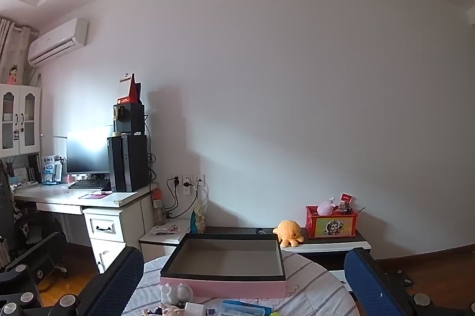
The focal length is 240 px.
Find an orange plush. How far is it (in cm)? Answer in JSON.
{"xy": [289, 232], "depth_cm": 141.7}
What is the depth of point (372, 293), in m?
0.083
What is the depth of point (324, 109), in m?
1.559
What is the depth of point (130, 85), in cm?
139.2
